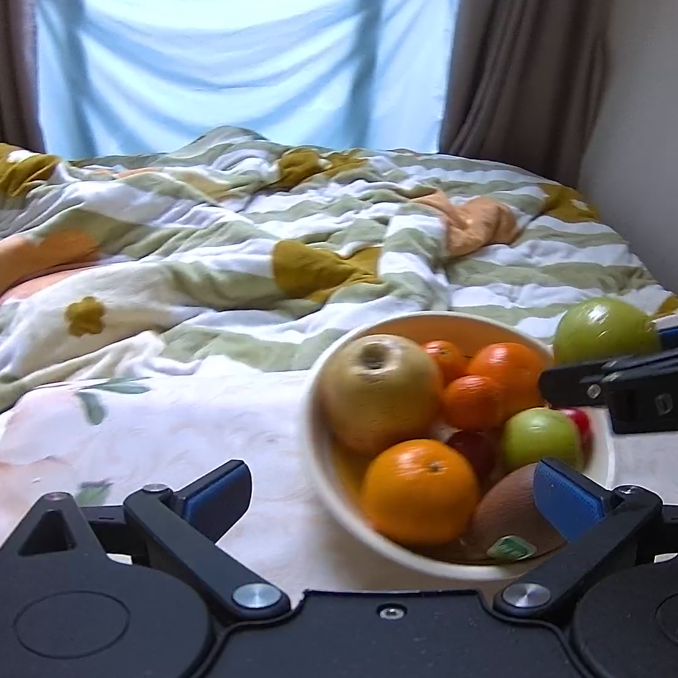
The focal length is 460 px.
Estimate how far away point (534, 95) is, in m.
1.159
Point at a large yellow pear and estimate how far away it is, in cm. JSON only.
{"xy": [380, 392], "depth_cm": 23.9}
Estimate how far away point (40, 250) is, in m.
0.589
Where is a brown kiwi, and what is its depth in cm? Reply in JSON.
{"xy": [514, 511], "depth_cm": 19.6}
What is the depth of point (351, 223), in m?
0.817
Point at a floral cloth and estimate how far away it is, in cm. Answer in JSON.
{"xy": [146, 423], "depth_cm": 27.0}
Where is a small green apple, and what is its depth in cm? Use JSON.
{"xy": [538, 438], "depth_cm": 23.4}
